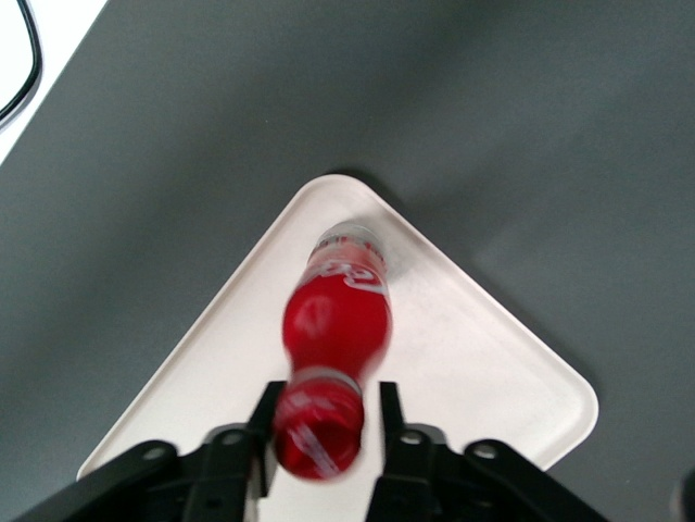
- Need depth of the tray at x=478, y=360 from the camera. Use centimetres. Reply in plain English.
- Relative to the camera, the tray at x=478, y=360 sits at a depth of 30 centimetres.
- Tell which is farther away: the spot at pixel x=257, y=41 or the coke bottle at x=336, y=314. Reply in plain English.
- Looking at the spot at pixel x=257, y=41 and the coke bottle at x=336, y=314, the one further back is the spot at pixel x=257, y=41.
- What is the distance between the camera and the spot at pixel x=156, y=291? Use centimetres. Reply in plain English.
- The camera is separated from the spot at pixel x=156, y=291 by 32 centimetres.
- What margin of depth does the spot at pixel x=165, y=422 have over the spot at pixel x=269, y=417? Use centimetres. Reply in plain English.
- Seen from the camera, the spot at pixel x=165, y=422 lies further off than the spot at pixel x=269, y=417 by about 22 centimetres.
